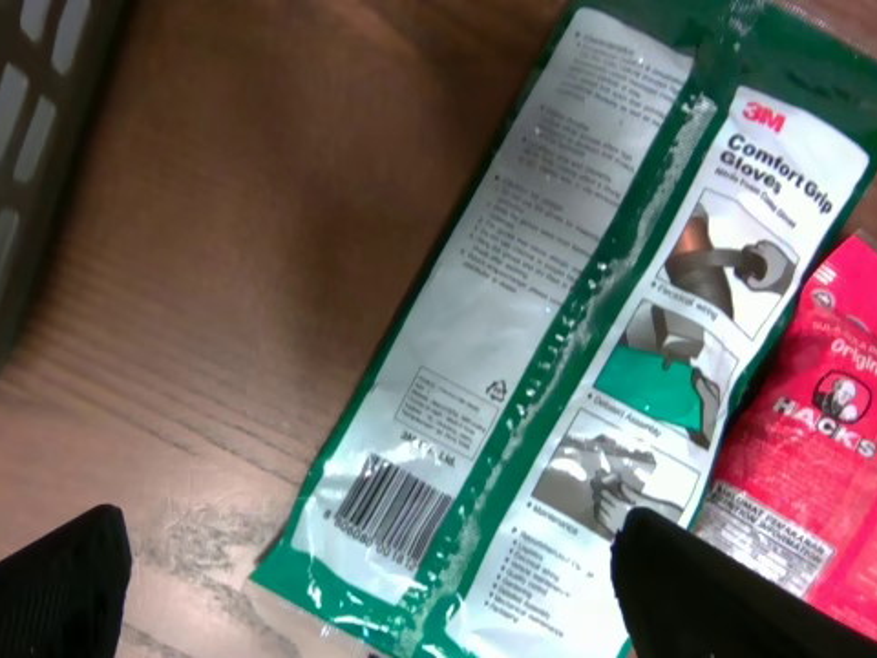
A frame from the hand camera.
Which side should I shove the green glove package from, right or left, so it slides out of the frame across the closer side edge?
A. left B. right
A.
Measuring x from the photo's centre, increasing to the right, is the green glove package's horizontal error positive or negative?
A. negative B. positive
B.
